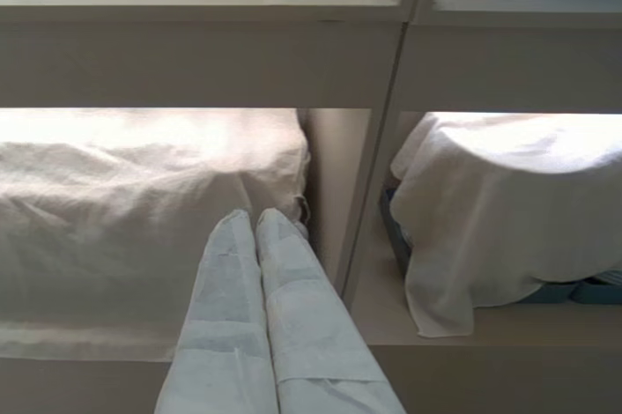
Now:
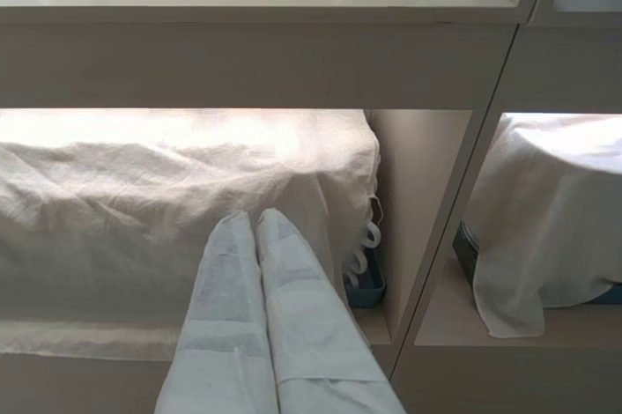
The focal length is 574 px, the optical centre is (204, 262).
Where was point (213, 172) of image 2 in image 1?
[140, 171]
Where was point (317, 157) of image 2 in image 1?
[242, 156]
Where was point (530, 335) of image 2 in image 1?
[460, 334]
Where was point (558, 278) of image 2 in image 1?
[486, 277]
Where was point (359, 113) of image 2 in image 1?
[291, 112]
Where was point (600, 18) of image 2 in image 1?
[483, 16]
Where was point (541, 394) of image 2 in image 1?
[476, 393]
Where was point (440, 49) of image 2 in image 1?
[330, 48]
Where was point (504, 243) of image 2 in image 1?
[435, 242]
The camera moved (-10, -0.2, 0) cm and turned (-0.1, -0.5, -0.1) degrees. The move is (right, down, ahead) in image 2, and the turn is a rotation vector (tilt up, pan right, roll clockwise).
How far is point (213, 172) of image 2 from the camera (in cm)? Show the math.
Match in image 1: (140, 171)
Lens distortion: small
Without the rotation = (140, 171) rotated by (0.1, 0.5, 0.1) degrees = (145, 170)
Shift in x = 145 - 213 = -68 px
Pixels from centre = 145 - 204 = -59 px
Depth = (focal length * move right - pixels from centre * move ahead) / shift = (574 * (-10) - (-59) * 0) / (-68) = (-5740 - 0) / (-68) = -5740 / (-68) = 84.4 cm
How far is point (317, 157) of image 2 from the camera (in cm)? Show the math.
Match in image 1: (242, 156)
Lens distortion: small
Without the rotation = (242, 156) rotated by (0.1, 0.5, 0.1) degrees = (247, 155)
Shift in x = 247 - 317 = -70 px
Pixels from centre = 247 - 204 = 43 px
Depth = (focal length * move right - pixels from centre * move ahead) / shift = (574 * (-10) - 43 * 0) / (-70) = (-5740 - 0) / (-70) = -5740 / (-70) = 82.0 cm
